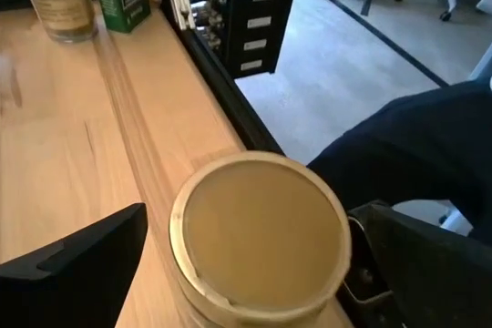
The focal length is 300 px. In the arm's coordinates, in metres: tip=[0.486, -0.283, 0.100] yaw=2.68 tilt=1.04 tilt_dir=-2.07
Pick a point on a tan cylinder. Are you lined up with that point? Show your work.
Tan cylinder: at (257, 234)
Spot straight below the gripper: (248, 218)
Gap right in the picture ≈ 0.001 m
Gap up in the picture ≈ -0.011 m
Picture right, in the arm's axes = (cos(yaw), sin(yaw)) = (cos(2.68), sin(2.68)) = (-0.895, 0.445)
Picture up, in the arm's axes = (-sin(yaw), cos(yaw)) = (-0.445, -0.895)
Move = gap right × picture right + gap up × picture up = 0.001 × (-0.895, 0.445) + (-0.011) × (-0.445, -0.895) = (0.004, 0.010) m
Goal = tip + move = (0.486, -0.283) + (0.004, 0.010) = (0.490, -0.273) m
Length of the move = √(0.004² + 0.010²) = 0.011 m
Lined up (within 0.02 m)? 0.011 < 0.02, so yes
